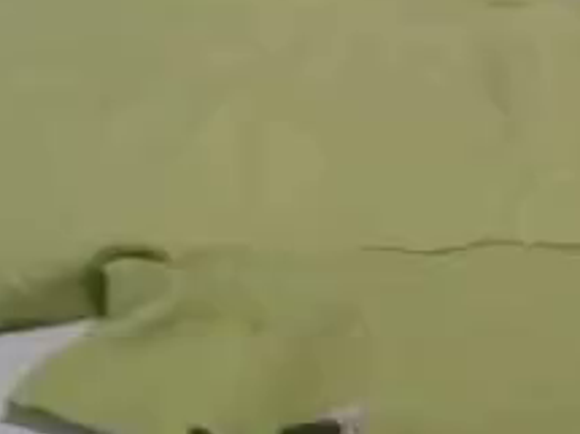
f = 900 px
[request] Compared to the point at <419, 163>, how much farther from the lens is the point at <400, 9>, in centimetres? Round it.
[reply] Around 18 cm
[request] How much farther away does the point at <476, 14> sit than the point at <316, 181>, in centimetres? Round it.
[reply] Around 18 cm
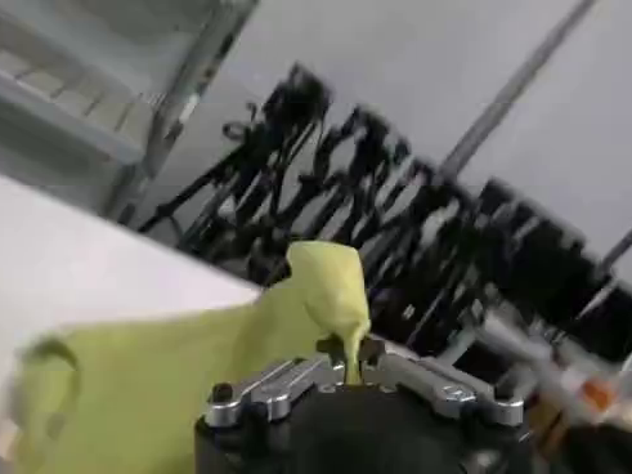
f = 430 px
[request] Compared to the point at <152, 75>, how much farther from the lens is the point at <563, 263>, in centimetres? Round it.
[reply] Around 32 cm
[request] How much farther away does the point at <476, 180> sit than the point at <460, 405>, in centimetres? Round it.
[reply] Around 177 cm
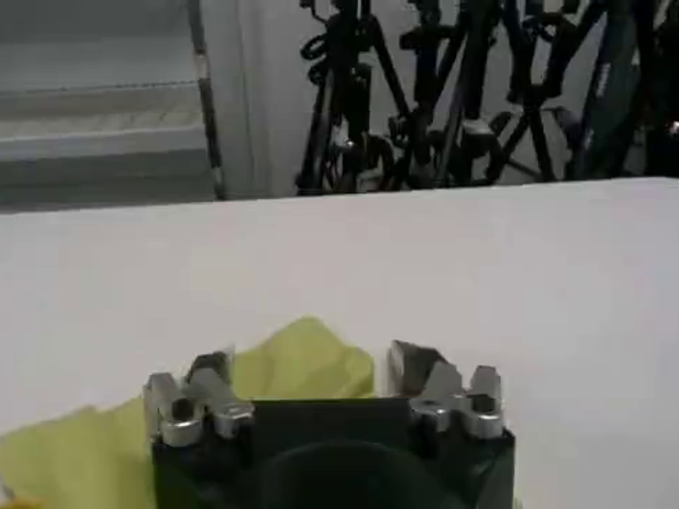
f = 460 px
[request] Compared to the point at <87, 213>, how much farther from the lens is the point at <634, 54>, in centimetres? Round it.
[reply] Around 61 cm
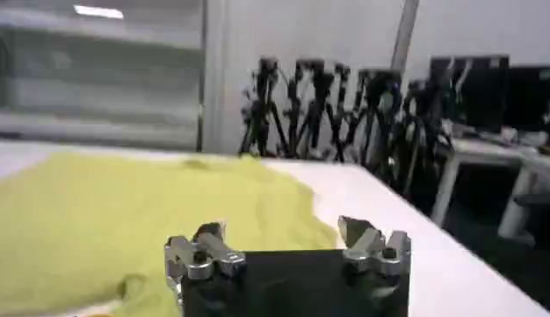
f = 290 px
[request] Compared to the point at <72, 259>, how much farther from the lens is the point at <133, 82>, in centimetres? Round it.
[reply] Around 114 cm
